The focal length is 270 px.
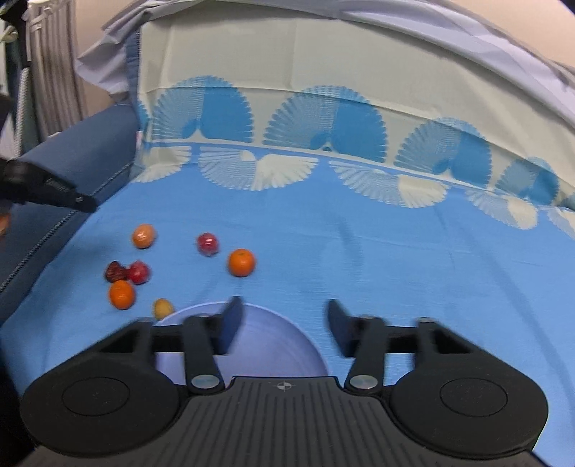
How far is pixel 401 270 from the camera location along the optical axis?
35.3 cm

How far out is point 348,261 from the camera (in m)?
0.37

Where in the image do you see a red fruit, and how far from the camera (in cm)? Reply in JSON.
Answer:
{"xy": [138, 272], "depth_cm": 32.2}

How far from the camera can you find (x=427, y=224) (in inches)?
17.06

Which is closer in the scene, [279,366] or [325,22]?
[279,366]

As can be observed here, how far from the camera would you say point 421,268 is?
35.5 centimetres

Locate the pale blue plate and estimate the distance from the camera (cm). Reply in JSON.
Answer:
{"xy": [273, 345], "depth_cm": 26.4}

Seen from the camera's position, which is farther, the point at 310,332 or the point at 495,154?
the point at 495,154

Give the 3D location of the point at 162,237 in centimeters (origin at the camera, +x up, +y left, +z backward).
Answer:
(0.6, 20.0, -40.6)

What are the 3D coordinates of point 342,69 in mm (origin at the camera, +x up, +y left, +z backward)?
(369, -123, -485)

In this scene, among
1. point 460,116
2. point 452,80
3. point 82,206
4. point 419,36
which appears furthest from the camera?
point 460,116

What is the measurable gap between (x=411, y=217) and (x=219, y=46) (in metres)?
0.55

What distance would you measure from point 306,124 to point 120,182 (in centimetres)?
44.6

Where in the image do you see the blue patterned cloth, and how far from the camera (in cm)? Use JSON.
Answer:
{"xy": [359, 259], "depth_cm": 37.0}

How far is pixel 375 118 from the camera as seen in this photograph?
1.736 feet

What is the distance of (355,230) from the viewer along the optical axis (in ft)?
1.37

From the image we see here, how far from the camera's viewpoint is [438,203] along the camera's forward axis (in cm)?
48.4

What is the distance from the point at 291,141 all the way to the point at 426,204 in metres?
0.32

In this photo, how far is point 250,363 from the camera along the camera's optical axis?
0.25 metres

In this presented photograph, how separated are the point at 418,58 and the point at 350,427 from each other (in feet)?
2.15
